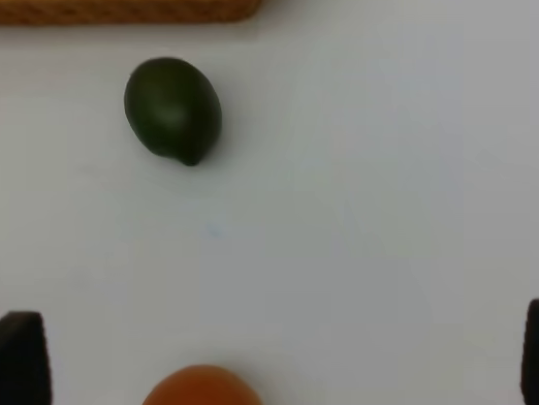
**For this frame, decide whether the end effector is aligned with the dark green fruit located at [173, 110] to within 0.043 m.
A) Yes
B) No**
B)

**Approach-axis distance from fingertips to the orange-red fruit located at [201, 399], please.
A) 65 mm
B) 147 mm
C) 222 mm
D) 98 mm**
B)

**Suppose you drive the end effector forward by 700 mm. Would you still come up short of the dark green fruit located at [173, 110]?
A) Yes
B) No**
B)

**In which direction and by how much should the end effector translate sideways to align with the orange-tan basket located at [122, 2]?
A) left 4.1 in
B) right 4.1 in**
A)

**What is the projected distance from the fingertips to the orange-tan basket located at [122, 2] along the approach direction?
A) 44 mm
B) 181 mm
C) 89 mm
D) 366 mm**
D)

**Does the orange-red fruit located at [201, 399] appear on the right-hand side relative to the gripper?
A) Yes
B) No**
B)

